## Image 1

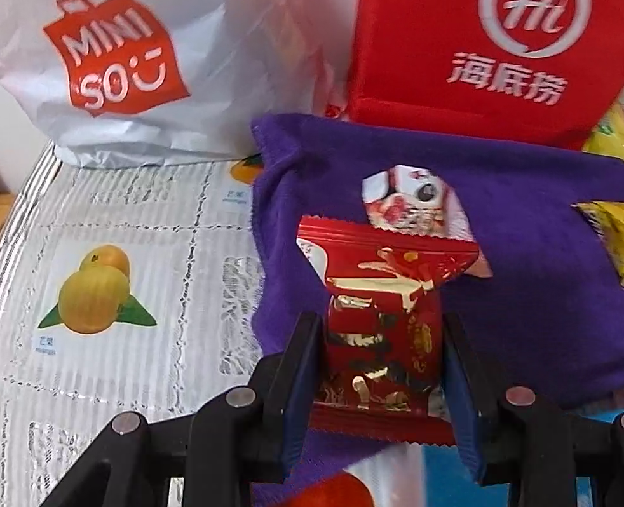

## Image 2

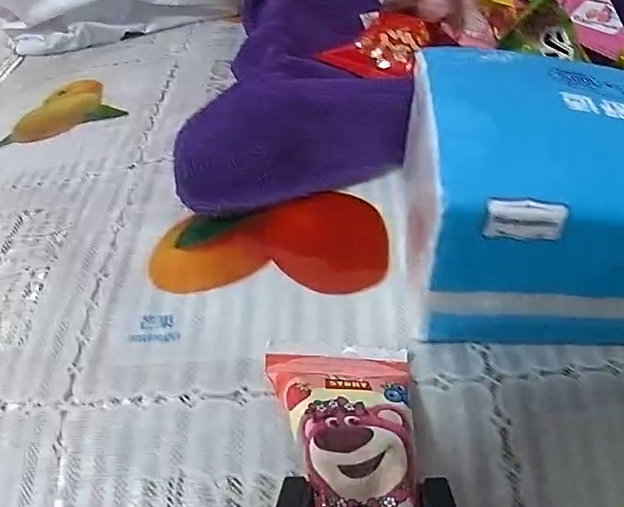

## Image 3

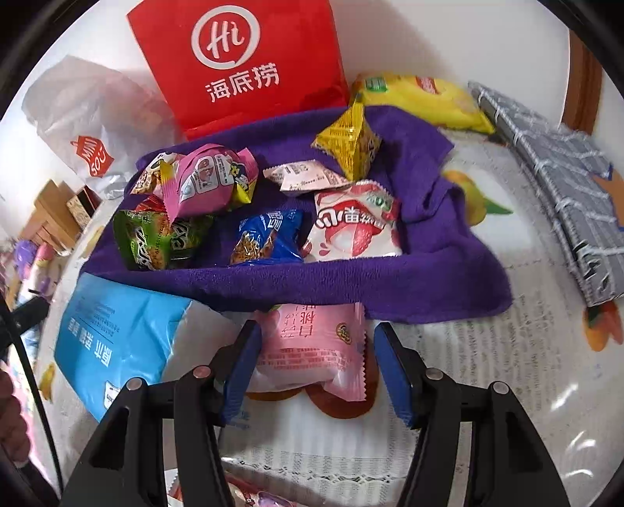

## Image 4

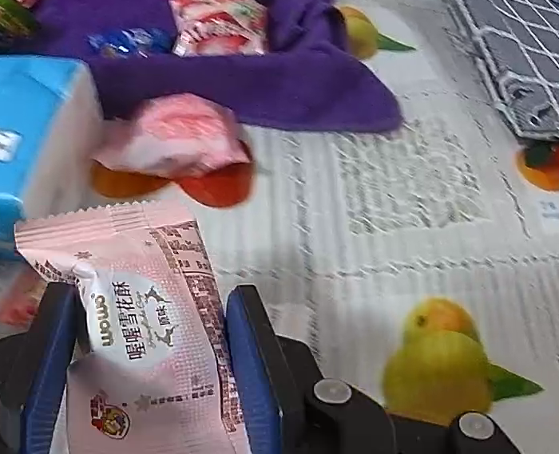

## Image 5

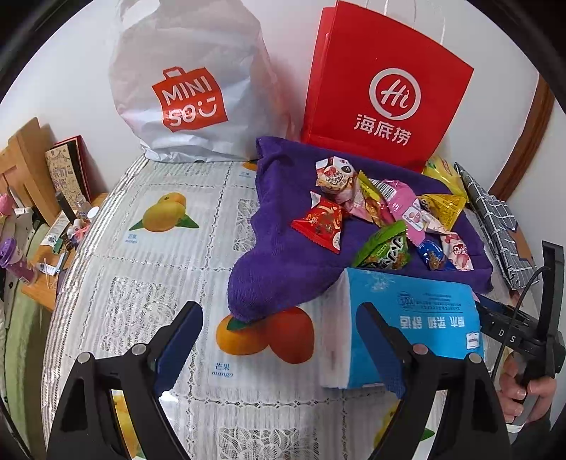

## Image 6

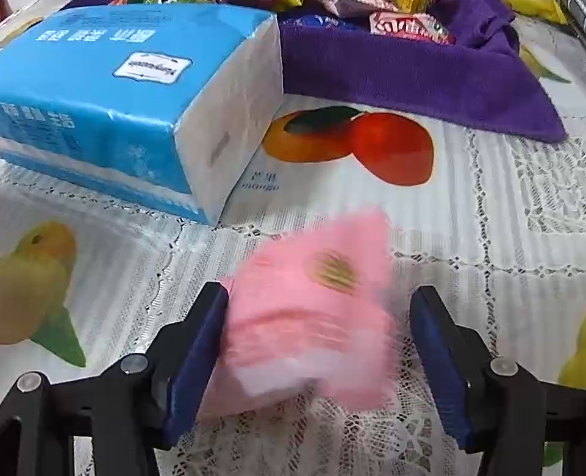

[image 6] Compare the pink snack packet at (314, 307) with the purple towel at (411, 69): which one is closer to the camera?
the pink snack packet
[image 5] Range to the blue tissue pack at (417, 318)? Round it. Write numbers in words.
thirteen centimetres
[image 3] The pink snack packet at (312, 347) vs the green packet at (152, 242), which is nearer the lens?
the pink snack packet
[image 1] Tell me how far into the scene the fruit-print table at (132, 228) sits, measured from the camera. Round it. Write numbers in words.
twenty-six centimetres
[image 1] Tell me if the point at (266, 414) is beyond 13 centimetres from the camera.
no
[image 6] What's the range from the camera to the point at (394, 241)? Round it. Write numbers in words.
fourteen centimetres
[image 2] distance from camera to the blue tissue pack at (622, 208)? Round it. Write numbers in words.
eleven centimetres
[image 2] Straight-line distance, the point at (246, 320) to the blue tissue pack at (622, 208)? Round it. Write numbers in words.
eleven centimetres
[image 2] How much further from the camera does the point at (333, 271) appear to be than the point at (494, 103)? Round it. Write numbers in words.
four centimetres
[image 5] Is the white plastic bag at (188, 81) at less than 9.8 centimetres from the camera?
no
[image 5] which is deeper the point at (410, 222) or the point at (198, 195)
the point at (198, 195)
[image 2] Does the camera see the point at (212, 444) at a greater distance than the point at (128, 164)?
no
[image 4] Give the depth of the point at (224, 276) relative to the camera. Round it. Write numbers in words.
twenty-one centimetres
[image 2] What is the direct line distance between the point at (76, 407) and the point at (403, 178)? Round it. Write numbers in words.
fourteen centimetres
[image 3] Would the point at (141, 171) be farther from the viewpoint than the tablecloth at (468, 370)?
yes
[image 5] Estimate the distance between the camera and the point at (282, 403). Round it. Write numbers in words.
fourteen centimetres
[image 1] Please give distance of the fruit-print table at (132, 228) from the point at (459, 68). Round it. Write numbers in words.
twenty-six centimetres
